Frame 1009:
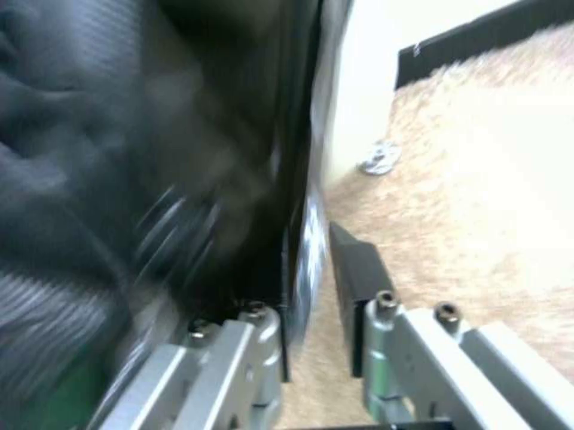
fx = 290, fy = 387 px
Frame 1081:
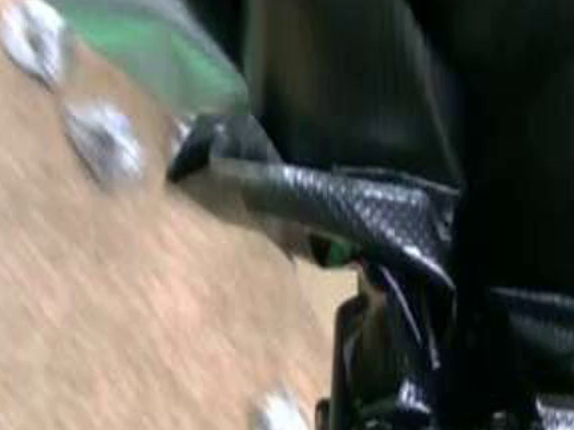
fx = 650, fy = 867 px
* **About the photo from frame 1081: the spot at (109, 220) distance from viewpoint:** 0.485m
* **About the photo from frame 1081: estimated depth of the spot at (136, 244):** 0.485m
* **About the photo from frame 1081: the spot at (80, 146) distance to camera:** 0.505m
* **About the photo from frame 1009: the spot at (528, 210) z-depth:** 0.340m
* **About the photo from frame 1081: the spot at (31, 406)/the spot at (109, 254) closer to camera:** the spot at (31, 406)
